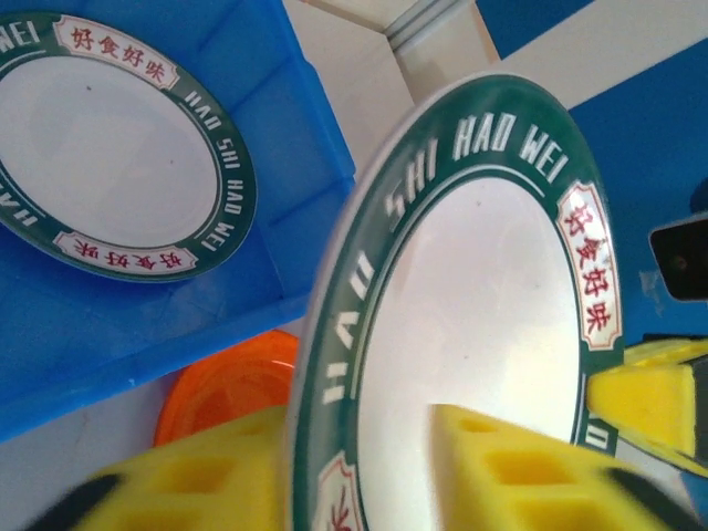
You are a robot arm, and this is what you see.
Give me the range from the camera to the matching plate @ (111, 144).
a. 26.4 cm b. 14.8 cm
a

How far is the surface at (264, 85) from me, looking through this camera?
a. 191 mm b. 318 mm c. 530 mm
b

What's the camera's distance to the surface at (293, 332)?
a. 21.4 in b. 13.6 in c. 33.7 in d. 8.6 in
b

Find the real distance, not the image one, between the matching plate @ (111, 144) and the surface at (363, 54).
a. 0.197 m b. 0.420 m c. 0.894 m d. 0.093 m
b

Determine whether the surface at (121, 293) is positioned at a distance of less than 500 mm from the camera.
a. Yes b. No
a

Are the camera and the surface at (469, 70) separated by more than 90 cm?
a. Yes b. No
b

